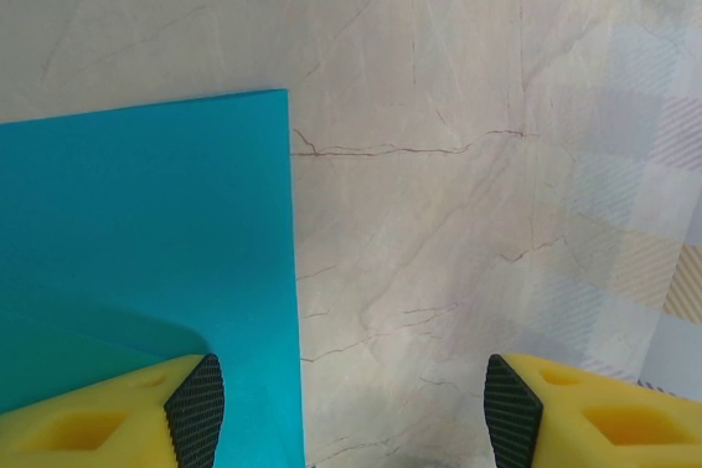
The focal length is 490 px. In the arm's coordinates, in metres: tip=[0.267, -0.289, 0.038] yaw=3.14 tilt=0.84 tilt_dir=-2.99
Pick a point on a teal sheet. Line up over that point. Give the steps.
Teal sheet: at (127, 242)
Spot straight below the gripper: (279, 336)
Offset right in the image ≈ -0.028 m
Offset up in the image ≈ 0.033 m
Image right, in the arm's axes = (cos(yaw), sin(yaw)) = (cos(3.14), sin(3.14)) = (-1.000, 0.002)
Image up, in the arm's axes = (-sin(yaw), cos(yaw)) = (-0.002, -1.000)
Move = offset right × image right + offset up × image up = -0.028 × (-1.000, 0.002) + 0.033 × (-0.002, -1.000) = (0.028, -0.033) m
Target = tip + move = (0.267, -0.289) + (0.028, -0.033) = (0.295, -0.322) m
Distance to move = √(0.028² + (-0.033)²) = 0.043 m
Lined up to begin with (within 0.02 m)? 0.043 ≥ 0.02, so no
